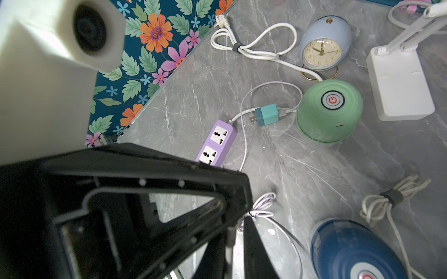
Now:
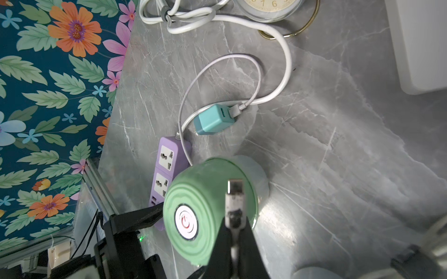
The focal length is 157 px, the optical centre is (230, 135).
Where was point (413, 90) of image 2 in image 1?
[385, 117]
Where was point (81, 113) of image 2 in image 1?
[123, 91]
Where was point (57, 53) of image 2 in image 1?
[136, 41]
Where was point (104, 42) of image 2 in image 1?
[168, 48]
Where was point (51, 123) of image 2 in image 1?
[97, 89]
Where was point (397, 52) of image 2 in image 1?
[377, 99]
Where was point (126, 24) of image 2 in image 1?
[188, 43]
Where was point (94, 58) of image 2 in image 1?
[156, 55]
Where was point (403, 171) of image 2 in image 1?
[380, 158]
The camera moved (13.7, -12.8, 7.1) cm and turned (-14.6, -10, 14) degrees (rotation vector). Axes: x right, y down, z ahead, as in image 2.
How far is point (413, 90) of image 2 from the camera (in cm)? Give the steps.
In image 1: (385, 117)
Lens distortion: small
Corrected for the turn = (385, 117) rotated by (14.6, 10, -14) degrees = (457, 8)
Shift in y = 8 - 90 = -82 px
Pixels from centre = 8 - 135 = -127 px
Depth = (focal length × move down - pixels from centre × move ahead) / shift = (157 × (-12.8) - (-127) × 7.1) / (-82) = (-2009.6 - (-901.7)) / (-82) = -1107.9 / (-82) = 13.5 cm
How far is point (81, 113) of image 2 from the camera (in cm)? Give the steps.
In image 1: (123, 91)
Lens distortion: small
Corrected for the turn = (123, 91) rotated by (14.6, 10, -14) degrees = (141, 76)
Shift in x = 141 - 81 = 60 px
Pixels from centre = 141 - 230 = -89 px
Depth = (focal length × move right - pixels from centre × move ahead) / shift = (157 × 13.7 - (-89) × 7.1) / 60 = (2150.9 - (-631.9)) / 60 = 2782.8 / 60 = 46.4 cm
